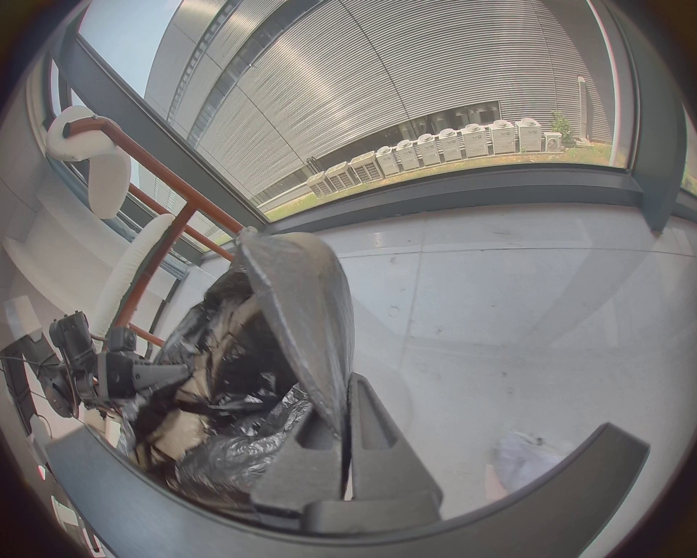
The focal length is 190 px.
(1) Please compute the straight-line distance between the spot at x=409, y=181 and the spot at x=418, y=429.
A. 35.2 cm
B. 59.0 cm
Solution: B. 59.0 cm
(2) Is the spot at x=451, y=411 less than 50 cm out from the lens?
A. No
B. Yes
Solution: B. Yes
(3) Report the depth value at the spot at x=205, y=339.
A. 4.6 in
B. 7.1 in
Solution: B. 7.1 in
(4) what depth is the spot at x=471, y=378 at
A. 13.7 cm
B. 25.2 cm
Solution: B. 25.2 cm
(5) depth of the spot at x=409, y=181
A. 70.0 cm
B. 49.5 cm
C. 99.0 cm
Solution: B. 49.5 cm
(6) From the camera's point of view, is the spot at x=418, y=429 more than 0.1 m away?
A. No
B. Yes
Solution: B. Yes
